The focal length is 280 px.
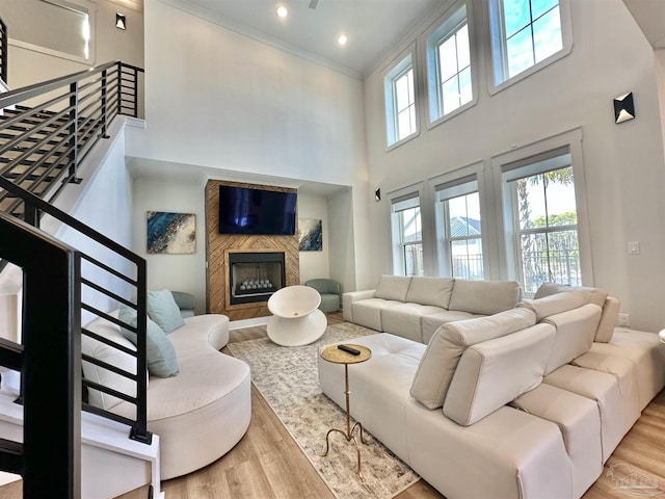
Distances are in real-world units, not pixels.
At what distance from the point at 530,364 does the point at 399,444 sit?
33.6 inches

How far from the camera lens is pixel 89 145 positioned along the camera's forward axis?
9.68 feet

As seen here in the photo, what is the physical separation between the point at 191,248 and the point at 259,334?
2126mm

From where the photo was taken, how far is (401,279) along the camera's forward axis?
4.82m

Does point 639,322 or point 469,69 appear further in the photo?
point 469,69

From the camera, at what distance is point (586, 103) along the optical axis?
3045mm

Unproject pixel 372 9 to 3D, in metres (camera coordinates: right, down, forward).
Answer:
(0.66, -3.97, 4.67)

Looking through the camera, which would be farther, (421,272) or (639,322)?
(421,272)

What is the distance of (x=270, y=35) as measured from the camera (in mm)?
5219

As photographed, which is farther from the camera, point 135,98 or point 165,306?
point 135,98

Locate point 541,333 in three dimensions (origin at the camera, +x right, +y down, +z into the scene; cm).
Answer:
(114, 45, 153)

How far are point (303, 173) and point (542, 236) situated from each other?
3945 mm

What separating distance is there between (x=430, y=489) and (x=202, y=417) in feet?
4.26

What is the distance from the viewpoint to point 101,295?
257 centimetres

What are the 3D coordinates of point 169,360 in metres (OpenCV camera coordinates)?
(-1.08, 0.74, 1.87)

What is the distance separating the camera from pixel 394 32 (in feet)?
17.0

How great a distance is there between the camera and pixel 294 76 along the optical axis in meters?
5.54

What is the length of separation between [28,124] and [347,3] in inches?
184

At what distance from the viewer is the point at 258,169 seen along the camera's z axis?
4980 mm

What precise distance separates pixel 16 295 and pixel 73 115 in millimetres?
1998

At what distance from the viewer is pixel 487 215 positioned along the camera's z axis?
400 cm

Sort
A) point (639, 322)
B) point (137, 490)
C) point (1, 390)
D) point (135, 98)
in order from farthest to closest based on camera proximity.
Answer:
point (135, 98) > point (639, 322) > point (137, 490) > point (1, 390)

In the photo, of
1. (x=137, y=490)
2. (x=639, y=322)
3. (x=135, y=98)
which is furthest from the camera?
(x=135, y=98)
